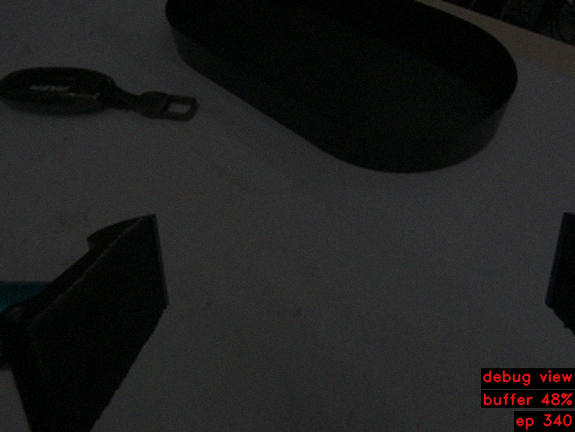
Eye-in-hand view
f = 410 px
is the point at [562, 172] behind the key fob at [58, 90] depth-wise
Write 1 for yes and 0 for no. 0
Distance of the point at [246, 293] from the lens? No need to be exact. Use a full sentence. The depth of the point at [246, 293] is 20 cm.
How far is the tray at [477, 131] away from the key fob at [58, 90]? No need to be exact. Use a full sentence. The tray at [477, 131] and the key fob at [58, 90] sit about 29 cm from each other.
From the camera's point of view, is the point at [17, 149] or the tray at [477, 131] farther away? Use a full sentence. In terms of distance to the camera, between the tray at [477, 131] and the point at [17, 149] the larger belongs to the point at [17, 149].
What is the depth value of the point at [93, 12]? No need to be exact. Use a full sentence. Relative to the camera, the point at [93, 12] sits at a depth of 41 cm.
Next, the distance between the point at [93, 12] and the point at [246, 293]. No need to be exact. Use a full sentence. The point at [93, 12] and the point at [246, 293] sit about 36 cm from each other.
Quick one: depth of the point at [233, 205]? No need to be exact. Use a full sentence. As far as I can tell, the point at [233, 205] is 24 cm from the camera.
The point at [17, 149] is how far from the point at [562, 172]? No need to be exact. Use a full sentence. Going straight from the point at [562, 172] to the point at [17, 149] covers 36 cm.
